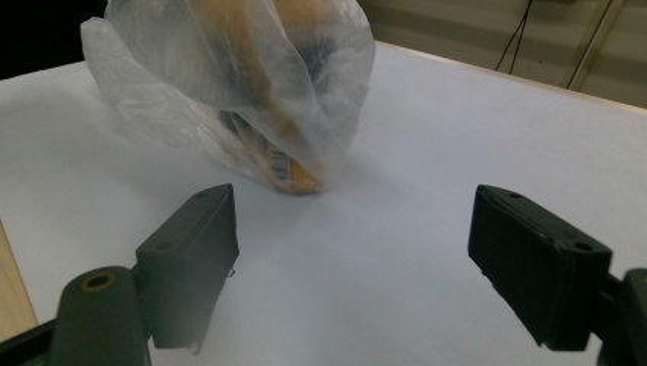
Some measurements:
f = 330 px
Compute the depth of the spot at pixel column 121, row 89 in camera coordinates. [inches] about 13.3 in
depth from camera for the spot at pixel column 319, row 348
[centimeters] about 17.3 cm
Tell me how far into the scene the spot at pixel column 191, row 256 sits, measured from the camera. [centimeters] about 6.9 cm
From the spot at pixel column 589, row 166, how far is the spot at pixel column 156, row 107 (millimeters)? about 402 mm
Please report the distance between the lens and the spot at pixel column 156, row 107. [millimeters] about 328 mm
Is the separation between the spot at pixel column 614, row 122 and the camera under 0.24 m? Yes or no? no
